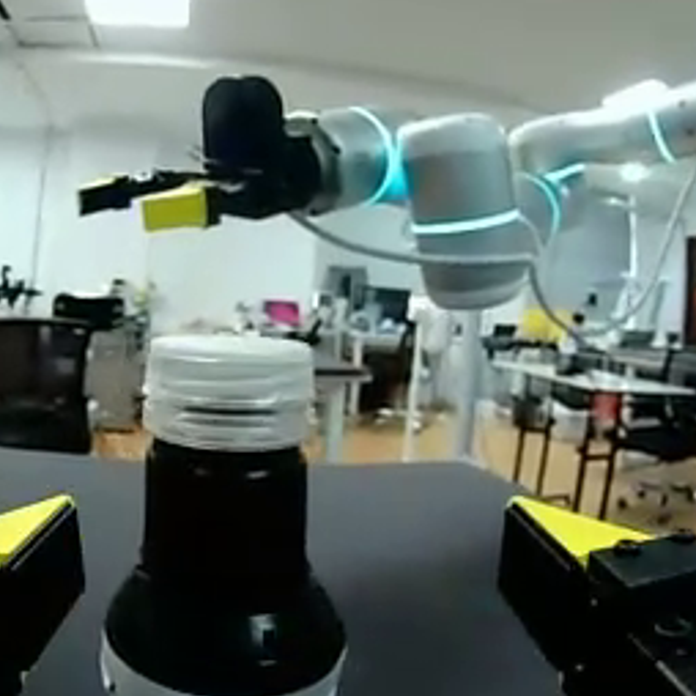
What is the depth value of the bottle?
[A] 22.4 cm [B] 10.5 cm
B

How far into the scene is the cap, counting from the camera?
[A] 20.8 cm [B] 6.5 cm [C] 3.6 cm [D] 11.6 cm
D

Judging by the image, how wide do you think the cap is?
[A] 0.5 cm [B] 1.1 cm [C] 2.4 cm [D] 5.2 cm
C

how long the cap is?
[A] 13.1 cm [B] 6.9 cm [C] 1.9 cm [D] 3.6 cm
D

